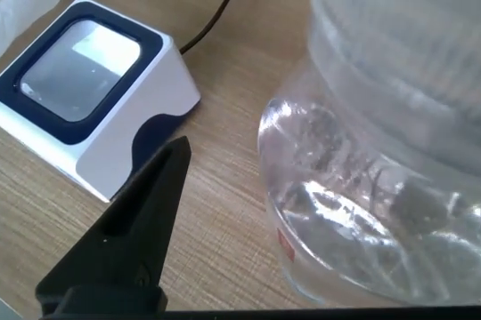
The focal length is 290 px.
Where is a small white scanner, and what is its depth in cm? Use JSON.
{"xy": [97, 93], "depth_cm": 17.2}
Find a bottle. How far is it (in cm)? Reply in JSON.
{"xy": [411, 129], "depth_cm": 21.6}
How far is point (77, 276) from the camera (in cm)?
6.7
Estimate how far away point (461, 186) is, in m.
0.20
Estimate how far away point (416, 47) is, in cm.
24.4
